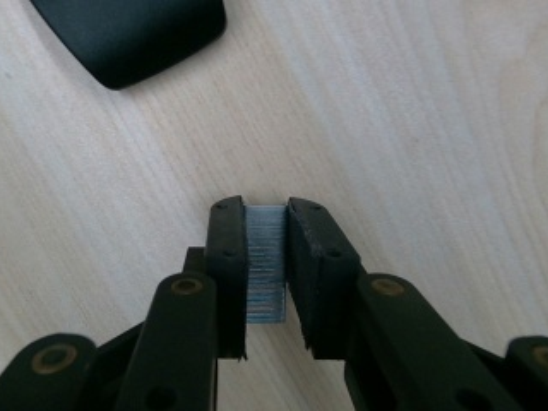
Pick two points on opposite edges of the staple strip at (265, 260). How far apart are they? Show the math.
Actual span ≈ 3.2 cm
Edges: (265, 206), (265, 322)
Span in the image = 322 - 206 = 116 px
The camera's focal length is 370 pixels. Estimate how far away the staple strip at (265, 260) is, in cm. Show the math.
Distance = focal length × actual span / span in the image = 370 × 3.2 / 116 = 10.2 cm
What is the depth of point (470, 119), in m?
0.108
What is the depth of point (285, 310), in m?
0.100
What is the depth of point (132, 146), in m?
0.112
